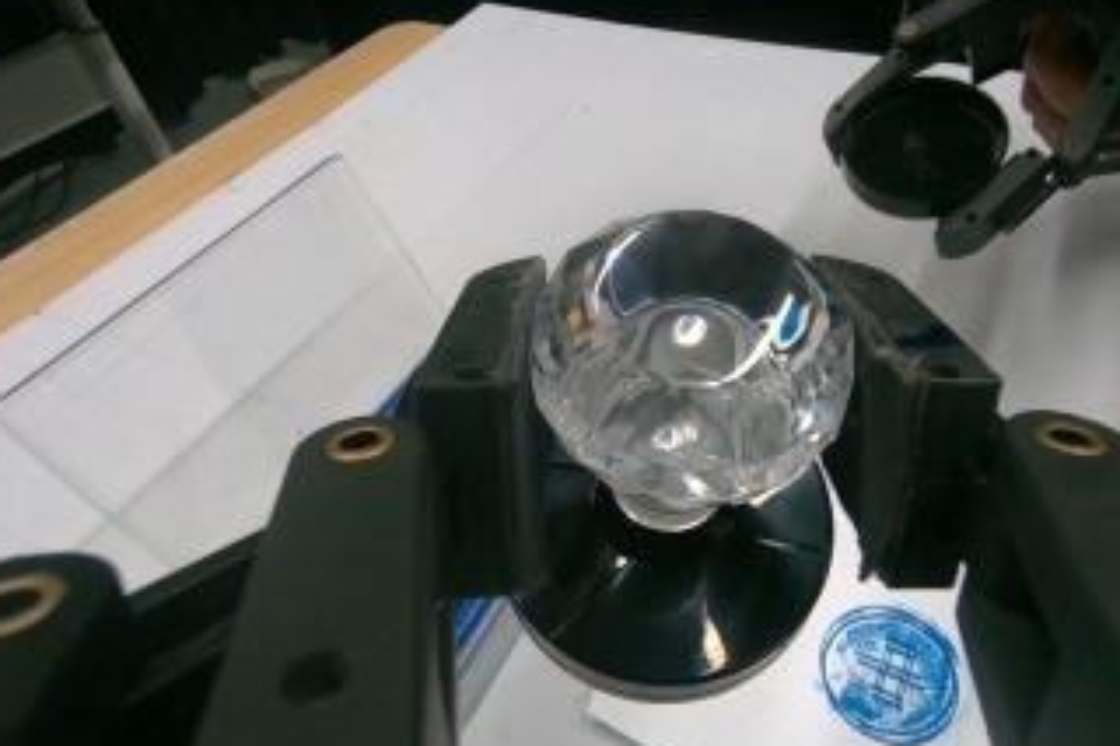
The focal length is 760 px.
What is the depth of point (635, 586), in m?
0.103
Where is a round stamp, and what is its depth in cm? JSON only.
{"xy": [887, 656], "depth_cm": 23.0}
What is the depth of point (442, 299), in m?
0.361
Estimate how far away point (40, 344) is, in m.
0.354
